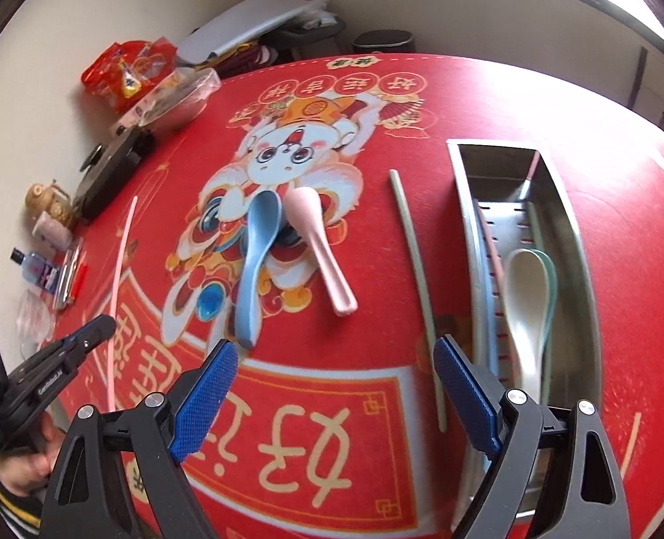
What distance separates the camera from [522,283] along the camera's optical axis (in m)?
0.15

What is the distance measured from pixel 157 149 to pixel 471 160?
0.57 m

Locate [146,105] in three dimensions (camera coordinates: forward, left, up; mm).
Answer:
(532, 518, 461)

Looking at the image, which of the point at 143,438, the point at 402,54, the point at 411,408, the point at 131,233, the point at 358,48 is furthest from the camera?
the point at 358,48

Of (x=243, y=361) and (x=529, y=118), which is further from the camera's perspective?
(x=529, y=118)

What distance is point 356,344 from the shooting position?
7.54 inches

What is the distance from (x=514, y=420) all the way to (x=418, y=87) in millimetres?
401

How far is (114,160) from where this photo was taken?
1.344ft

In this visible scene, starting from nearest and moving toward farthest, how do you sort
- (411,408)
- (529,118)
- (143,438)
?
(143,438), (411,408), (529,118)

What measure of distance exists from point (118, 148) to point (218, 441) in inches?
23.47

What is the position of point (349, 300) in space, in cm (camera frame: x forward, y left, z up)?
(19.4, -1.2, -2.2)

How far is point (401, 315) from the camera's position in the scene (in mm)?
192

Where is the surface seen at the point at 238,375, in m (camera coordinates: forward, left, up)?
(0.203, 0.077, -0.087)

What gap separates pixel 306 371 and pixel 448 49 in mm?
1256

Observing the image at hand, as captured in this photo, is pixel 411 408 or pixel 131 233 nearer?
pixel 411 408

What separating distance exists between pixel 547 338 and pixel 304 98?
43.3 cm

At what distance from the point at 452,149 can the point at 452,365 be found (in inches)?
7.02

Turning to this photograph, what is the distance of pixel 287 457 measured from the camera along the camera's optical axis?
0.542 feet

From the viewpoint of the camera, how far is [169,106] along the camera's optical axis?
39.9 cm

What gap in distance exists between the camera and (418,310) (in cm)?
19.0

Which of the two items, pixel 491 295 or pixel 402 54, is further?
pixel 402 54

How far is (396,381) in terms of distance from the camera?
173mm

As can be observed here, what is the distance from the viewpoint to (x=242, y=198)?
0.963 feet
